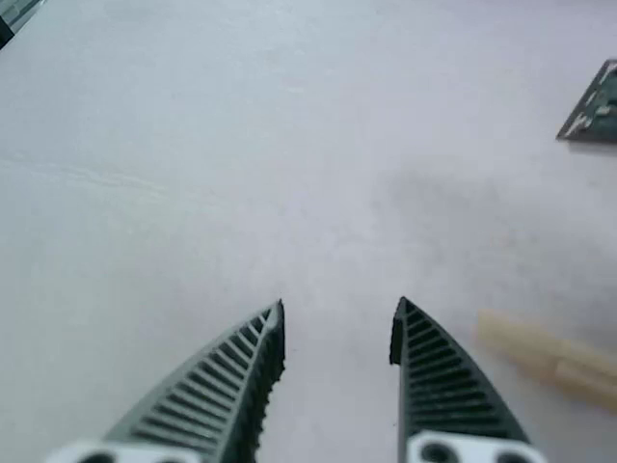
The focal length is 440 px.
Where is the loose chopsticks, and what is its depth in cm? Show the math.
Location: (541, 346)
Edges: (540, 382), (558, 337)
Span in the image = sqrt((558 - 540)**2 + (382 - 337)**2) = 48 px
Real span ~ 2.1 cm
Distance from the camera = focal length * real span / span in the image = 440 * 2.1 / 48 = 19.2 cm
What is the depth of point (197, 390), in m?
0.095
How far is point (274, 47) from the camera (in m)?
0.290
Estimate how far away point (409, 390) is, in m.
0.098
